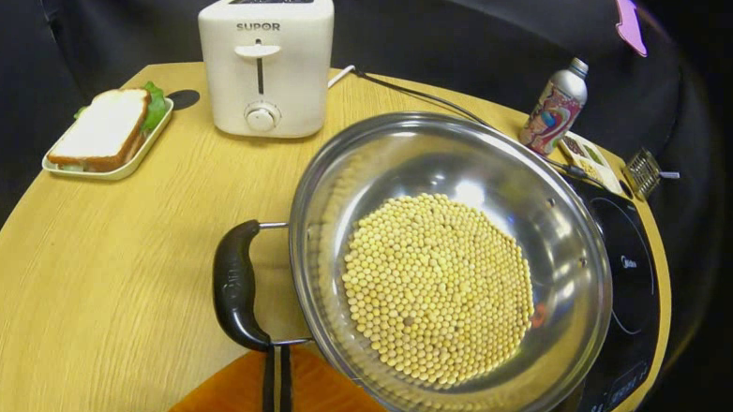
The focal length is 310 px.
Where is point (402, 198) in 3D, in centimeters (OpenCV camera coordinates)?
(3.3, -0.7, 27.0)

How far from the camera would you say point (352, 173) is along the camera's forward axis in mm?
229

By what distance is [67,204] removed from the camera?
18.1cm

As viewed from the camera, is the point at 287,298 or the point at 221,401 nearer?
the point at 221,401

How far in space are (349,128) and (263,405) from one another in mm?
202

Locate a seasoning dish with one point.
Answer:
(590, 158)

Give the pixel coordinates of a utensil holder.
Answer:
(645, 171)

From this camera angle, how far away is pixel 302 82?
0.239 m

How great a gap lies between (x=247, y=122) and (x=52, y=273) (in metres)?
0.242

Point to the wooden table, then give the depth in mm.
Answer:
(82, 309), 134 mm

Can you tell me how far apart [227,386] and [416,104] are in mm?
426

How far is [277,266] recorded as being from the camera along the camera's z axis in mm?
207

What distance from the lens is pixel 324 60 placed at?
23.4 cm

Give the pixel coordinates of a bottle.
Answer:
[556,110]

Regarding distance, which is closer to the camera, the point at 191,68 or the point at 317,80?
the point at 317,80

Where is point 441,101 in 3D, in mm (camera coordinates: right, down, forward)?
(121, -177, 423)

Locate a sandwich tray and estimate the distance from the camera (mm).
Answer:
(129, 169), 215 mm

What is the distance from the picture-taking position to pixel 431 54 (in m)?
0.521

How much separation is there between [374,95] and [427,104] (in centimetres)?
8.1

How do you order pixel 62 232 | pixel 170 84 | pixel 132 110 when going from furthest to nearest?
pixel 170 84, pixel 132 110, pixel 62 232

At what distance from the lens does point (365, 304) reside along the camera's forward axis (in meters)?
0.205

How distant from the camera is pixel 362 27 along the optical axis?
18.25 inches

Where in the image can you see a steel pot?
(560, 254)
